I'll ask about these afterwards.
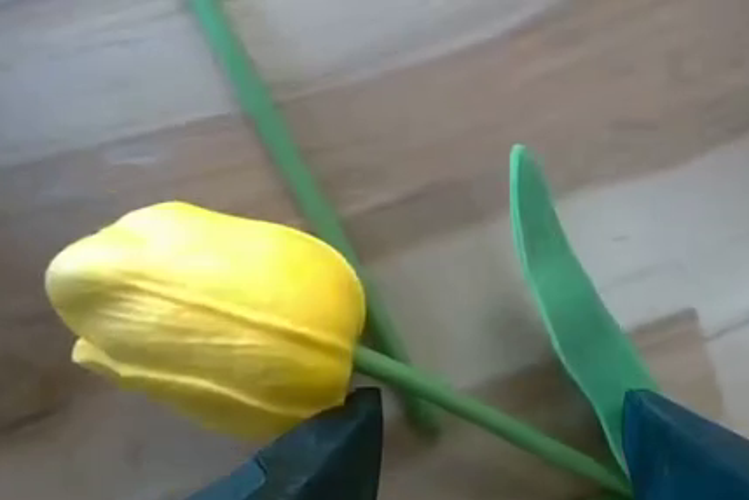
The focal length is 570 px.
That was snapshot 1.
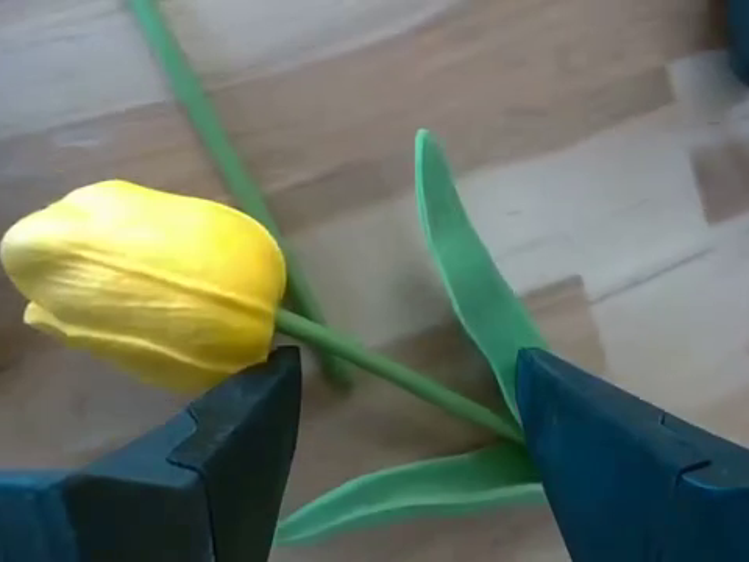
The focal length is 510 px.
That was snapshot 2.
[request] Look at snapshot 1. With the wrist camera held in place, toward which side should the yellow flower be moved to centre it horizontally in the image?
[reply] Right.
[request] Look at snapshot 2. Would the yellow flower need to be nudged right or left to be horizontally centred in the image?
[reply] Right.
